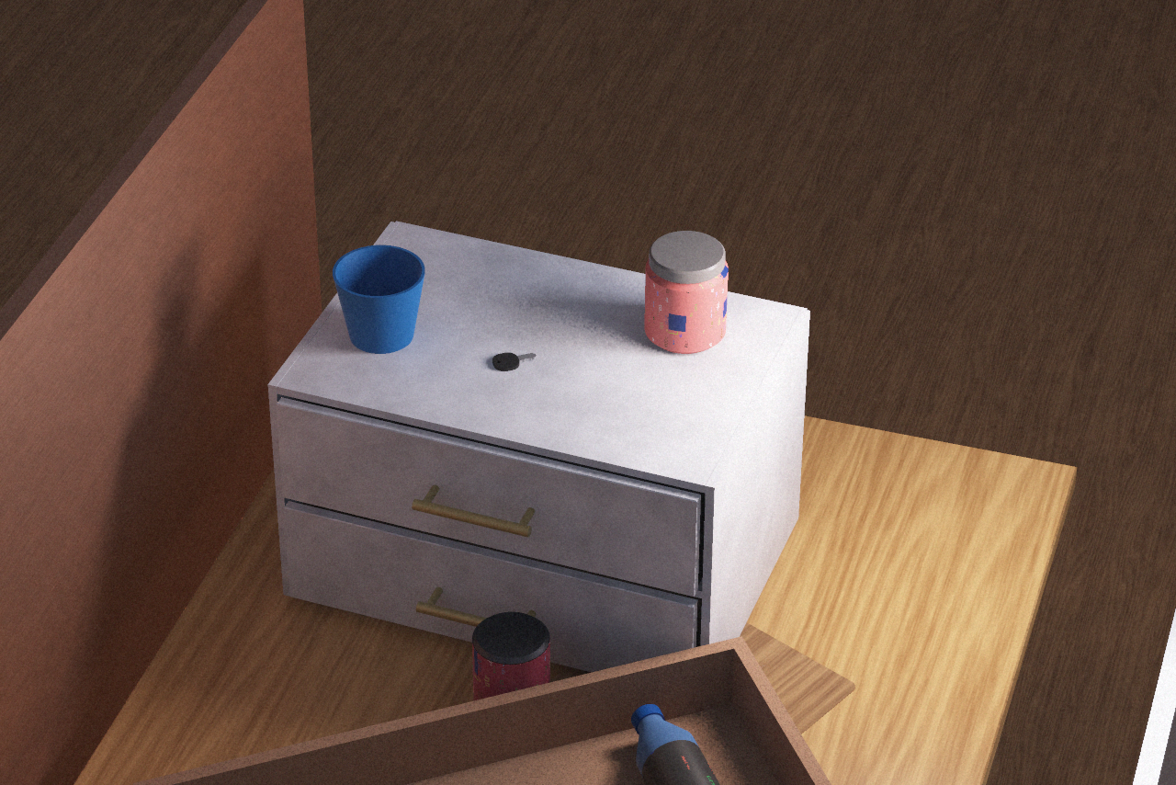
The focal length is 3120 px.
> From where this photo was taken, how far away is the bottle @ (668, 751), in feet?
9.5 feet
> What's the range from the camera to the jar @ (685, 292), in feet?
9.8 feet
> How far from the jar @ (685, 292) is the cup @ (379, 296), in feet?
1.0 feet
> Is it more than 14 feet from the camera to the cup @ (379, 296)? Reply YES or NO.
NO
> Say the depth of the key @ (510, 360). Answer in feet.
10.0 feet
